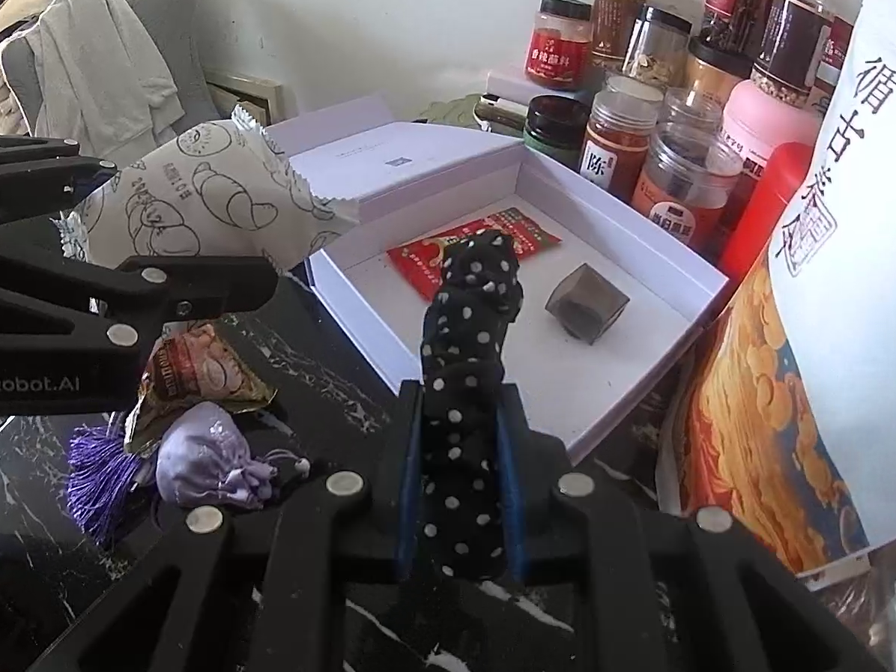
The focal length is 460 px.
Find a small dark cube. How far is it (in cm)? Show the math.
Pixel: (586, 310)
Opposite edges: (559, 283), (611, 326)
Size in pixels = √((611 − 559)² + (326 − 283)²) = 67 px
True size ≈ 4.7 cm
Distance = focal length × true size / size in pixels = 460 × 4.7 / 67 = 32.3 cm
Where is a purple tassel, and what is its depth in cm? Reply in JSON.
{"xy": [96, 467], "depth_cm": 20.5}
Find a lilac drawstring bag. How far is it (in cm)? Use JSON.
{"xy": [208, 452], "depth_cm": 20.1}
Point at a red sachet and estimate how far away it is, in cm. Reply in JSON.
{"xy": [416, 264], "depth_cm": 36.0}
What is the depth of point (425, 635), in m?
0.18
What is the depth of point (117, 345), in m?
0.08
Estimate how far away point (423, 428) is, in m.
0.11
